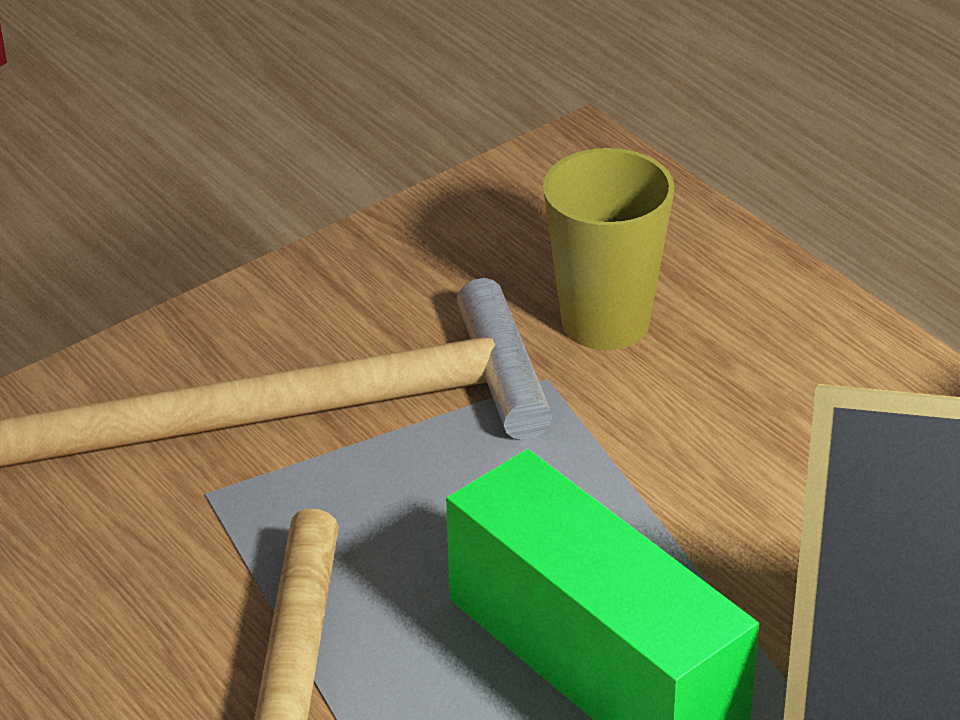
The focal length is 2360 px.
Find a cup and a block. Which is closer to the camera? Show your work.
Cup: pixel (607, 253), depth ≈ 127.8 cm
Block: pixel (595, 601), depth ≈ 108.3 cm
Comparison: 108.3 < 127.8
Answer: block
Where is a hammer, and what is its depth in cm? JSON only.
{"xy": [306, 391], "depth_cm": 127.7}
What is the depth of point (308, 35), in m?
2.785
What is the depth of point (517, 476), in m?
1.148
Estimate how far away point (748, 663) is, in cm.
108.4
